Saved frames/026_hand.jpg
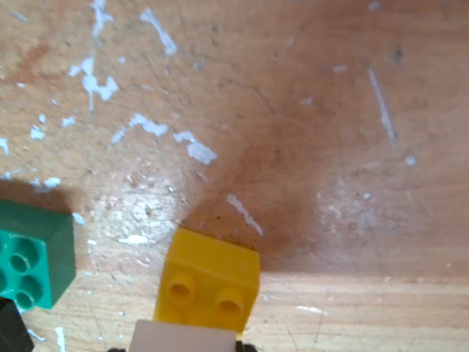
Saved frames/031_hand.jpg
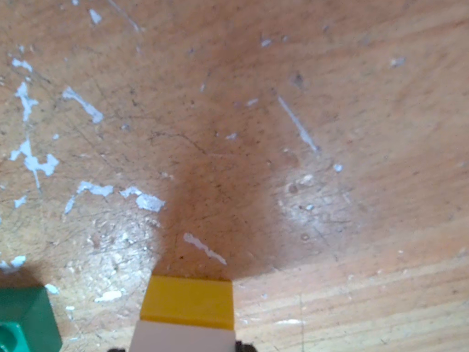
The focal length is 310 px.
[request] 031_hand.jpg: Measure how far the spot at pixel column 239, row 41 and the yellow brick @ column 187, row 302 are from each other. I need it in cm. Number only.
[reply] 7.9
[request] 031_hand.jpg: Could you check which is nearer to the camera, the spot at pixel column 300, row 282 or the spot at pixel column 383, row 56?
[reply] spot at pixel column 383, row 56
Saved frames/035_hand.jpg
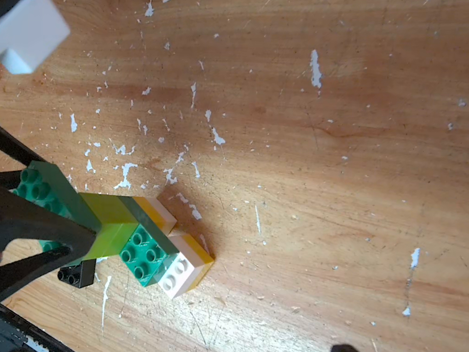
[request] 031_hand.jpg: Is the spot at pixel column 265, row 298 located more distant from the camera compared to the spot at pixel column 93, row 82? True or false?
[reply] True
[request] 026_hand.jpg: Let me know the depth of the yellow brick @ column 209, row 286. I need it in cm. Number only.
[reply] 10.1
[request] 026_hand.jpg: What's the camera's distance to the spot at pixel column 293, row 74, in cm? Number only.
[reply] 9.5
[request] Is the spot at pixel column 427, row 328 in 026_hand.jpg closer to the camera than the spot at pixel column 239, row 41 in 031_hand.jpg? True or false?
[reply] False
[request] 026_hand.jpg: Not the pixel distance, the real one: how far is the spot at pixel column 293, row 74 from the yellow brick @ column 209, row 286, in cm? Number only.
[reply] 6.6
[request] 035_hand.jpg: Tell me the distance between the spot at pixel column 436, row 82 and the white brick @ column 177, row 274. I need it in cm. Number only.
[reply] 21.3
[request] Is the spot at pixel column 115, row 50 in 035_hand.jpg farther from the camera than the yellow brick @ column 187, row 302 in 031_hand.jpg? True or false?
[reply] True
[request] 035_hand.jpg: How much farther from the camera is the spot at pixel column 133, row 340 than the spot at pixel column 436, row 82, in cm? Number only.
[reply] 5.5
